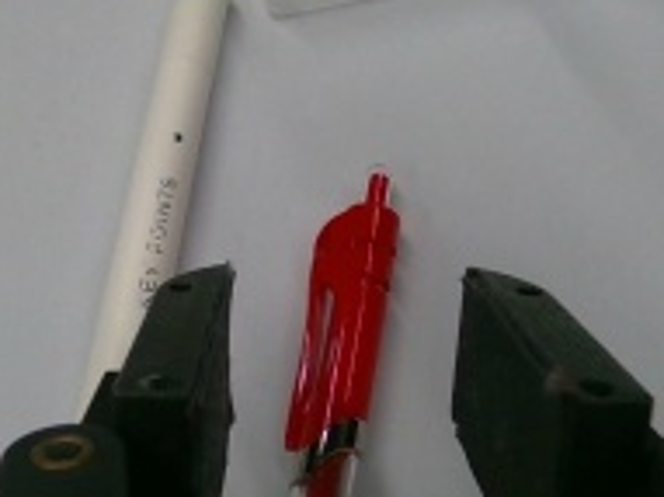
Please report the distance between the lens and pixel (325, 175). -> 166 mm.
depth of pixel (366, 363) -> 140 mm.
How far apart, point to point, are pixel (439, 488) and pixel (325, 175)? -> 69 mm.
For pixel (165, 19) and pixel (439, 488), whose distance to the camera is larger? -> Pixel (165, 19).
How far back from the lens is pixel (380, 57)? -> 181 mm.
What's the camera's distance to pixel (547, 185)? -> 168 mm.
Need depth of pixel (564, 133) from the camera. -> 173 mm.
